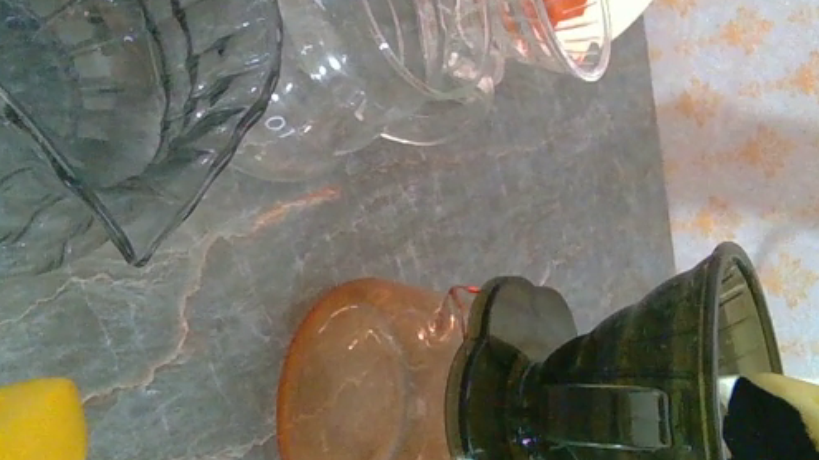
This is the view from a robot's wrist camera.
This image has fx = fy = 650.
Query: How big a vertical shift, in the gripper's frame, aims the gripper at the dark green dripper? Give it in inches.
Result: In the end effector frame, the vertical misalignment between the approach axis and the dark green dripper is 2.3 inches down.
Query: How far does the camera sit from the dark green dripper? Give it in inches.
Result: The depth of the dark green dripper is 6.6 inches.
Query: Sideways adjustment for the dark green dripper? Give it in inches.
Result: Compared with the fingertips, the dark green dripper sits off to the side by 2.1 inches to the right.
